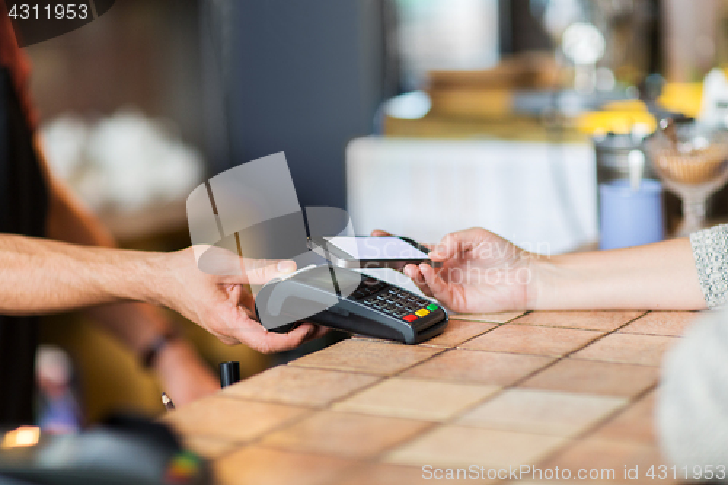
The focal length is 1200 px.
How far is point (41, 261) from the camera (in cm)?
116.3
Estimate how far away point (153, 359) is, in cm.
137.9
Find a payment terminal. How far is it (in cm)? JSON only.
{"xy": [348, 305], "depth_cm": 99.6}
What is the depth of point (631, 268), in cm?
108.3
